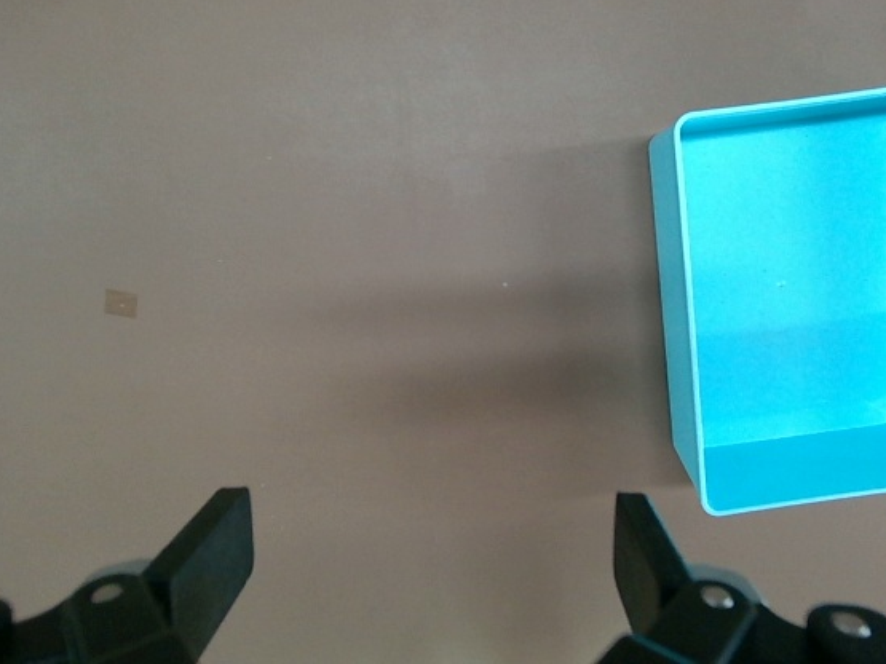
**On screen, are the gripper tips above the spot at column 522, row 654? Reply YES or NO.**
YES

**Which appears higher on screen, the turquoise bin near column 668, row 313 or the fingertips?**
the turquoise bin near column 668, row 313

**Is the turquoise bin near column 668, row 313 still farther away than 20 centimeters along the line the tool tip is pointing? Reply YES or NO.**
YES

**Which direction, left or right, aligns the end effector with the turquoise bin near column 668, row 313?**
right

